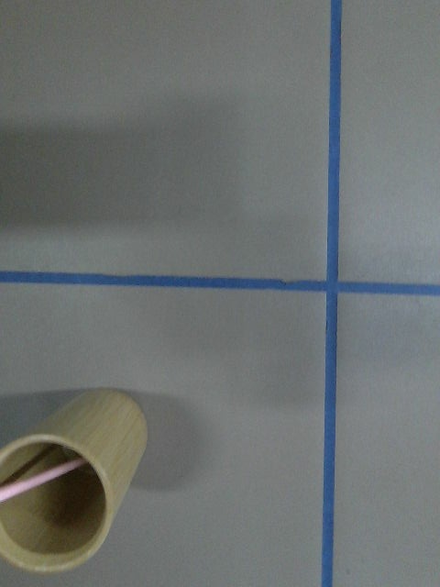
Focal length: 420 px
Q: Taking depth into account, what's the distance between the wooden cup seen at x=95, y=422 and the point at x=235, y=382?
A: 13.1 cm
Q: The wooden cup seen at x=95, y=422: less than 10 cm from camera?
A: No.
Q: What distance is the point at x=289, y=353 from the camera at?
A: Maybe 38.0 cm.
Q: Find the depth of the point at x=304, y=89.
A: The point at x=304, y=89 sits about 37.7 cm away.
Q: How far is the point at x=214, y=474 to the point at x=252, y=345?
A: Around 12.1 cm.
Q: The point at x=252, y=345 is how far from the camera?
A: Maybe 37.9 cm.
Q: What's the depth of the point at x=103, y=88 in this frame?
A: 37.2 cm.
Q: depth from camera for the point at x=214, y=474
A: Around 38.0 cm.
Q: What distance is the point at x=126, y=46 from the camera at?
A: Roughly 37.2 cm from the viewpoint.
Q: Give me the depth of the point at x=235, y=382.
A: 37.9 cm or so.
